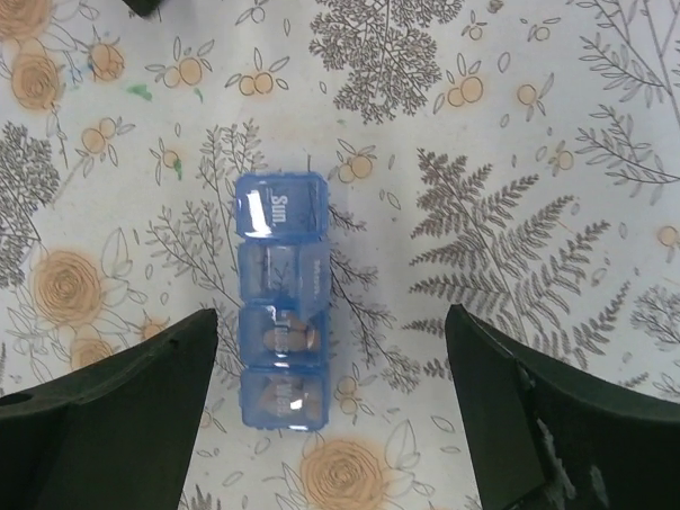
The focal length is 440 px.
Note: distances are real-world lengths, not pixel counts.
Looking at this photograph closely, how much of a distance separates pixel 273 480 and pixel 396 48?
0.713 ft

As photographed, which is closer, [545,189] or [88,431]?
[88,431]

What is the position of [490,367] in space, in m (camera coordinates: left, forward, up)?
(-0.037, 0.108, -0.028)

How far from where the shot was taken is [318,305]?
0.634 ft

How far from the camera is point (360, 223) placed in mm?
208

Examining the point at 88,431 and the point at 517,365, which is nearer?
the point at 88,431

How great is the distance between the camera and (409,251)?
0.207m

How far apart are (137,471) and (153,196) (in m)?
0.157

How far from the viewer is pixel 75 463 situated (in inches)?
2.68

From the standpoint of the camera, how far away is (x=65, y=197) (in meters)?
0.223

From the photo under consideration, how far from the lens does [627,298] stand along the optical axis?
198mm

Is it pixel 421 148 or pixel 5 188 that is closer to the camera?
pixel 421 148

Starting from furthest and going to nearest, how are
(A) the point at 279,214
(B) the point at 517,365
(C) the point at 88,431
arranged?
(A) the point at 279,214, (B) the point at 517,365, (C) the point at 88,431

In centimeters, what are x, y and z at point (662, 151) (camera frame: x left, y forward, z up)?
(-14.0, 19.2, 4.5)

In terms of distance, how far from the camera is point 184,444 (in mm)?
115

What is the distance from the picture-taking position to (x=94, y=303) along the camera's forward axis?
0.740ft

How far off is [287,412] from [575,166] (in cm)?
16.9

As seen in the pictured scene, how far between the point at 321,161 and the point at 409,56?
0.201 feet

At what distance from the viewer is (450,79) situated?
0.200 meters

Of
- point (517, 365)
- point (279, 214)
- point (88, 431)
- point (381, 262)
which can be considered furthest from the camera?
point (381, 262)

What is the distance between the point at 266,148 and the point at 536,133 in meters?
0.123

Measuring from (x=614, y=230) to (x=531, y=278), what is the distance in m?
0.041

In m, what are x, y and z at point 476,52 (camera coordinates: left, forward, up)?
(-0.061, 0.198, 0.090)
